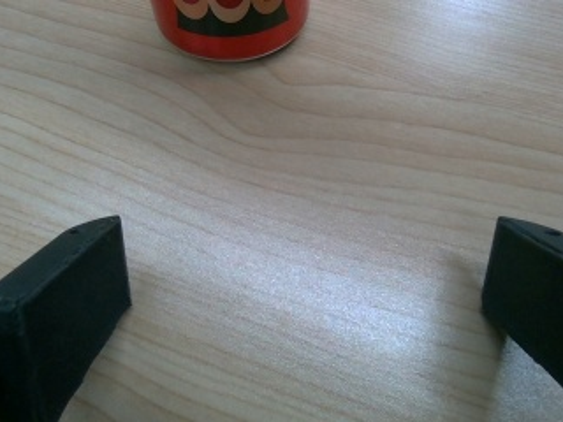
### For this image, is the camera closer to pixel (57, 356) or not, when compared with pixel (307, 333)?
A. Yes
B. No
A. Yes

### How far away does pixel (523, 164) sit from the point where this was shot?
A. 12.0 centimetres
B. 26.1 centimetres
A. 12.0 centimetres

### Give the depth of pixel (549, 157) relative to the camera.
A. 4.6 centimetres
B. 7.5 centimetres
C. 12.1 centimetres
C. 12.1 centimetres

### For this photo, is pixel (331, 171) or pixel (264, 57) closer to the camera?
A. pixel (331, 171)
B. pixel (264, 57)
A. pixel (331, 171)

